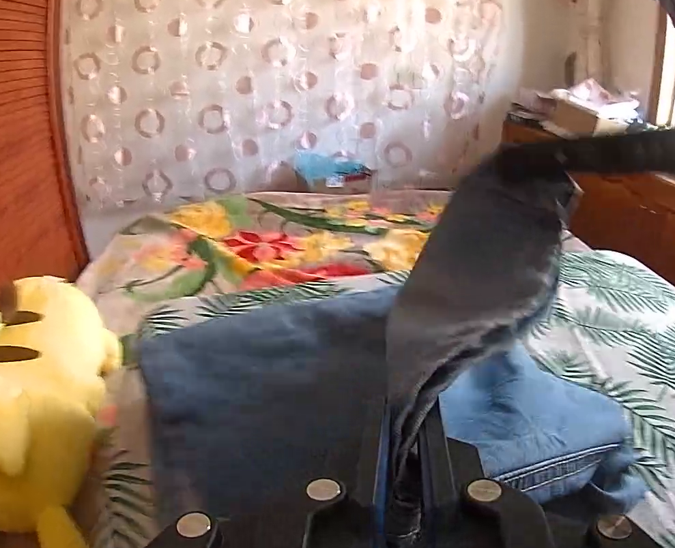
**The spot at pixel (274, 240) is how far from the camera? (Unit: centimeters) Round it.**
approximately 119 cm

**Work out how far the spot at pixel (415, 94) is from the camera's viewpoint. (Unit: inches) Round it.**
approximately 77 in

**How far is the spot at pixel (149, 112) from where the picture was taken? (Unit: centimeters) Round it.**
approximately 174 cm

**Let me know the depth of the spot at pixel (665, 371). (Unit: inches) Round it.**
approximately 12 in

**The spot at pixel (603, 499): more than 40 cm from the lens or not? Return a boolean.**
false

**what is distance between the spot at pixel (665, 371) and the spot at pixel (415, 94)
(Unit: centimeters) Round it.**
approximately 193 cm

